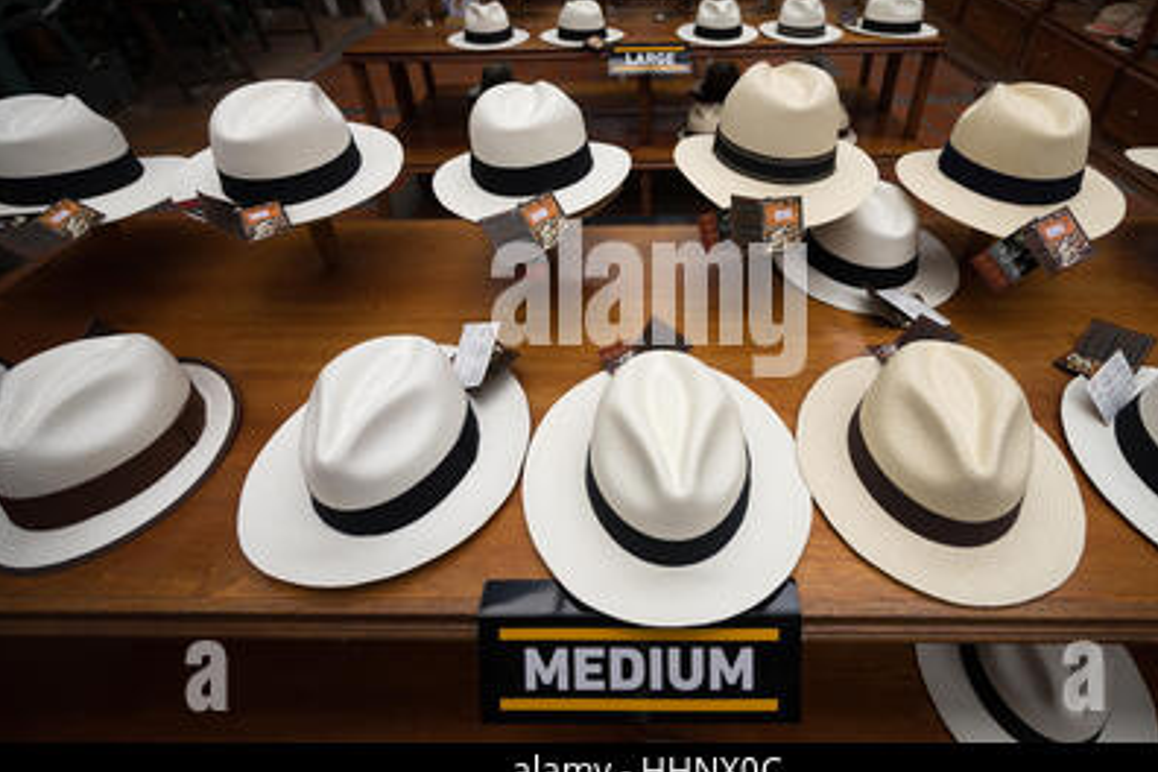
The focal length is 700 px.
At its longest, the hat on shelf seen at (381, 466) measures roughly 31.3 centimetres.
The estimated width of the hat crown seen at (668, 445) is 17.4 centimetres.
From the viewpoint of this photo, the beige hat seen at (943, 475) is 63.1 centimetres away.
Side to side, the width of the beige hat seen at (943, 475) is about 30.4 centimetres.
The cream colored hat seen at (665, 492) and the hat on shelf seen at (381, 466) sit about 26.3 centimetres from each other.
